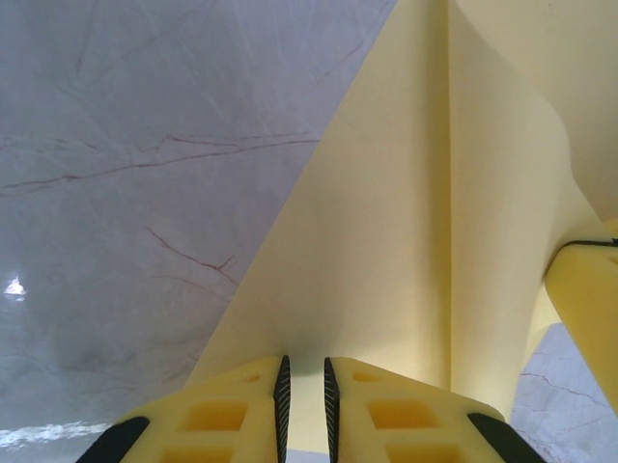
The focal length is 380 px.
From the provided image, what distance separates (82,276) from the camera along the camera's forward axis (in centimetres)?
6.8

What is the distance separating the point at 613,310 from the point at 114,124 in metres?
0.107

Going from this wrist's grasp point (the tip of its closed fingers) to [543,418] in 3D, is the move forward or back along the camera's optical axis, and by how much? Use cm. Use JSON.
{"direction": "forward", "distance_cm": 5.7}

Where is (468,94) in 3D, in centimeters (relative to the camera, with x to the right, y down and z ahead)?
(3.6, -3.0, 8.2)

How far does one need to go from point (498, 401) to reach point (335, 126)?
0.380ft

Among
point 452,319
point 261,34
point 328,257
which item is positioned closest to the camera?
point 261,34

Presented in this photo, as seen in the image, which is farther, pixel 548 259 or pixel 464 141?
pixel 548 259

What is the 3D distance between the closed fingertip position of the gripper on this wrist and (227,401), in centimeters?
2.9

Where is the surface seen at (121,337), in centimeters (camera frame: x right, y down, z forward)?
(-3.6, 2.1, 7.5)

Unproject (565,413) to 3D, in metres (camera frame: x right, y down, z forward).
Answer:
(0.108, 0.075, 0.155)

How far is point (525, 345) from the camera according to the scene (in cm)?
12.3

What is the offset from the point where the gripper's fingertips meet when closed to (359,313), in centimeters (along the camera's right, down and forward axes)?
(1.3, -1.5, 0.2)

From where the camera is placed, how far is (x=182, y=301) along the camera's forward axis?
7.7 centimetres

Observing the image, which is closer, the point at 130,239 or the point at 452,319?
the point at 130,239

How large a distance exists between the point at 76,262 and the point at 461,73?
8.5 centimetres

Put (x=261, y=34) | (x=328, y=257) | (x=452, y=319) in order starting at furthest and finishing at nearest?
(x=452, y=319), (x=328, y=257), (x=261, y=34)

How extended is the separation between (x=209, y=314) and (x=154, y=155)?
35 mm

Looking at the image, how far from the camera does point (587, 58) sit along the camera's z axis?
0.297 ft

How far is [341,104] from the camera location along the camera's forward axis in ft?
0.241

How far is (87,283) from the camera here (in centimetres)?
6.9

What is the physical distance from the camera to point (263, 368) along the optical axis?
80mm

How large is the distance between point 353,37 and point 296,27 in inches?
0.44

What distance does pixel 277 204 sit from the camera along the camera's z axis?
7.6 cm

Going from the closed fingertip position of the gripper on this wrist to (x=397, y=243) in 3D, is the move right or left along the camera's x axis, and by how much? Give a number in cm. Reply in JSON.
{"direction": "right", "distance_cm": 2.2}

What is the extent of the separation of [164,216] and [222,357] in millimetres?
36

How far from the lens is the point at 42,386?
7.3cm

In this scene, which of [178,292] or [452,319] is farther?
[452,319]
